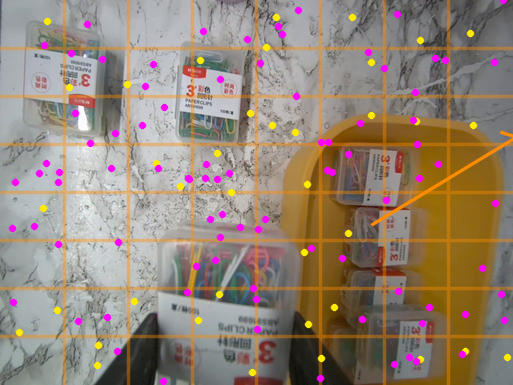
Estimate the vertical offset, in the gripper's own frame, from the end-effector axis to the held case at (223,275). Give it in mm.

up by 28 mm

